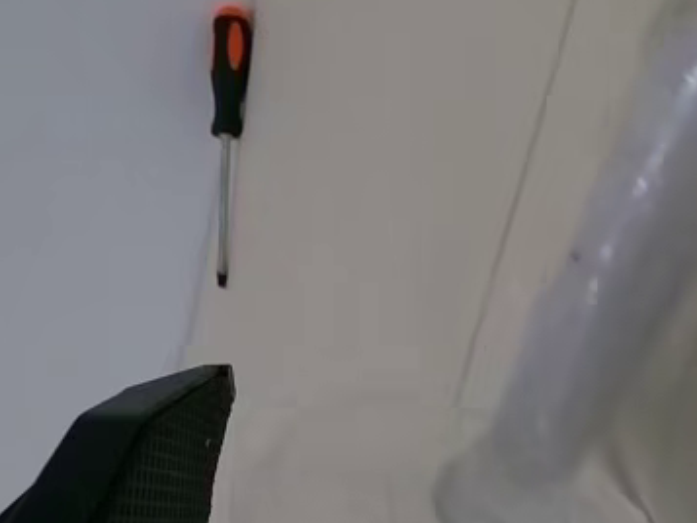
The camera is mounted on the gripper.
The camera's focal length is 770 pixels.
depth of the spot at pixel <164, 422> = 3.1in.
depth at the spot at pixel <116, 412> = 3.1in.
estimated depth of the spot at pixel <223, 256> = 22.9in.
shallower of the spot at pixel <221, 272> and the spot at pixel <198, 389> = The spot at pixel <198, 389>.
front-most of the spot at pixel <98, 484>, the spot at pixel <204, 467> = The spot at pixel <98, 484>.
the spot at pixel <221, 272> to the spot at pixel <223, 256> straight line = 0.5in.
